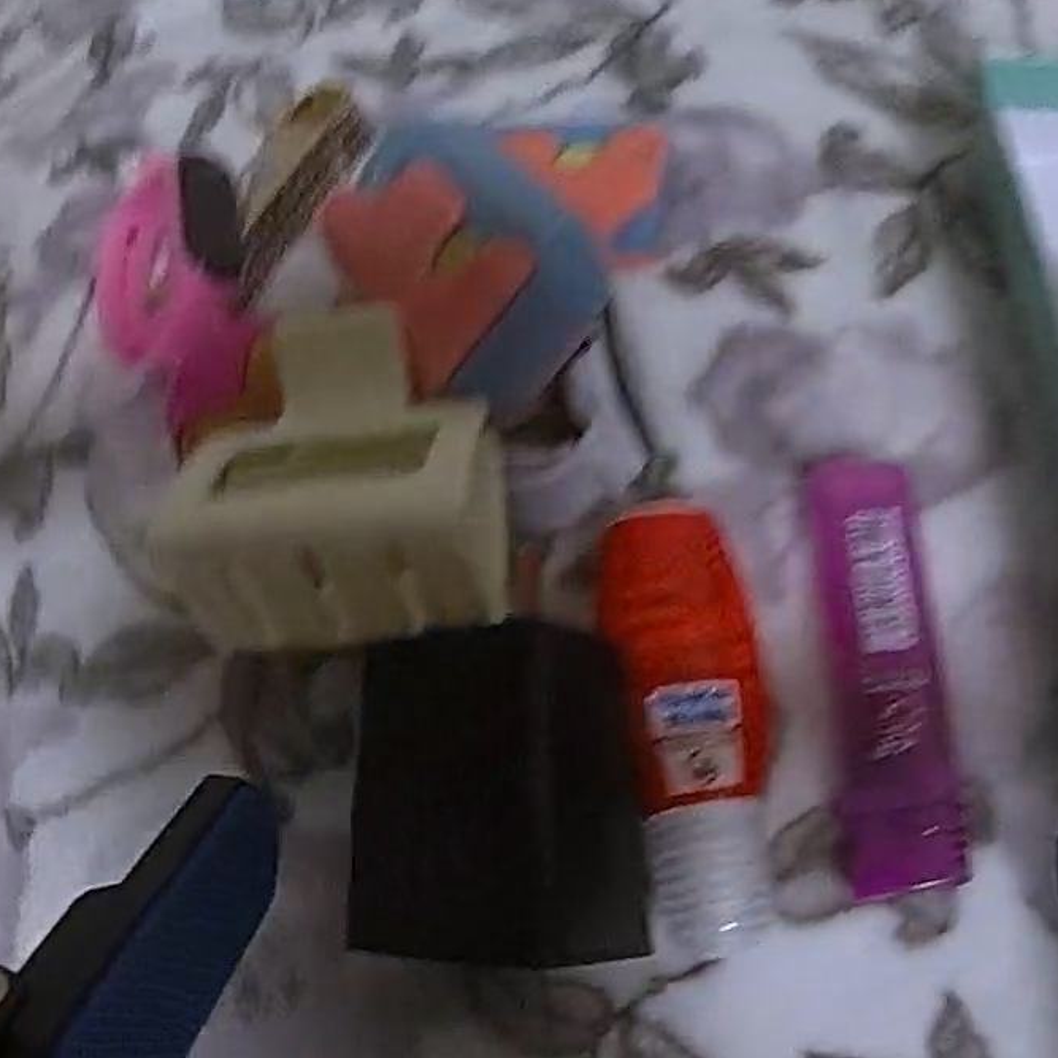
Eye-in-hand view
If the image were wrongly displayed as its mirror image, which way would one look from the black block at pixel (x=500, y=795) to find the purple tube, left or right? left
Supposing the image were spun a quarter turn twice, would the purple tube lie to the right or left of the orange bottle at pixel (x=689, y=717)? left
If the robot shifts sideways to the camera's left, does it go toward or away from the orange bottle at pixel (x=689, y=717)? away from
